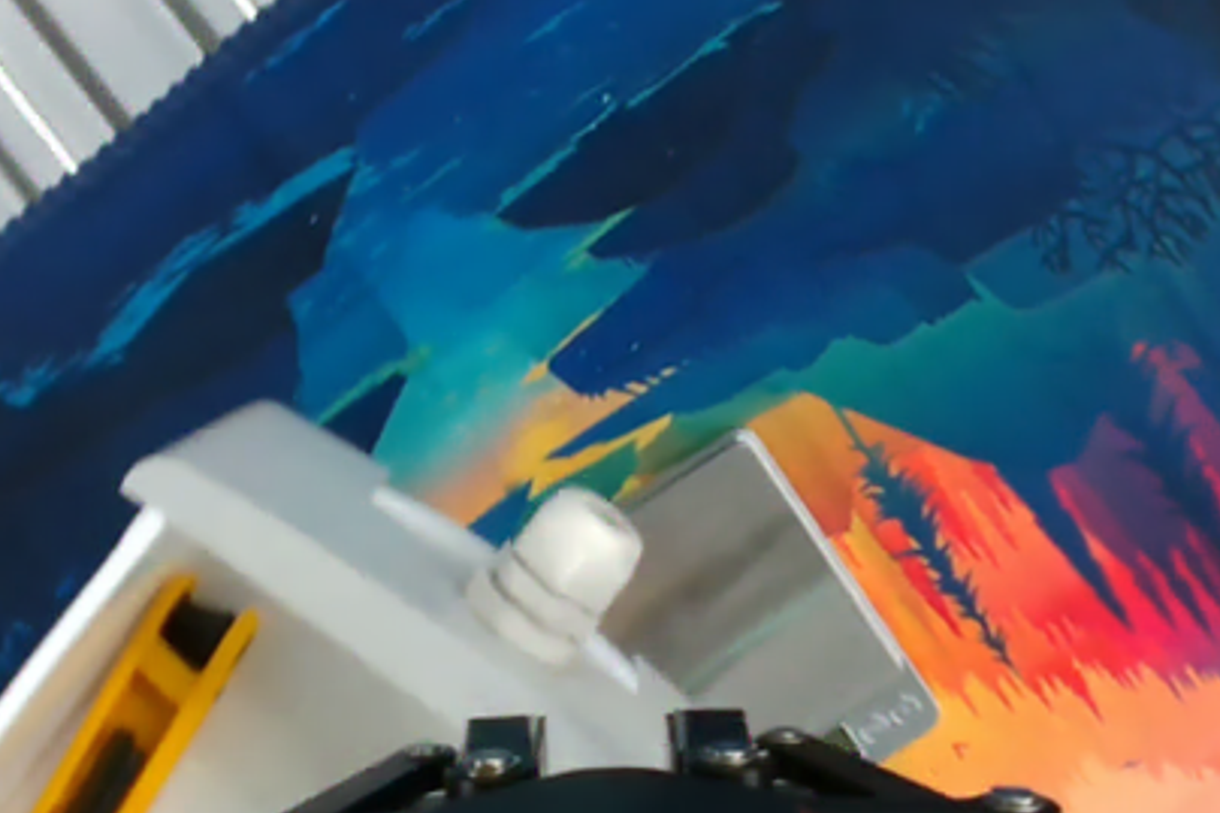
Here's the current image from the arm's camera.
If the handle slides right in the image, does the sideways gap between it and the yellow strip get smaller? No.
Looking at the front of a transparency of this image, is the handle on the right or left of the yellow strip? Right.
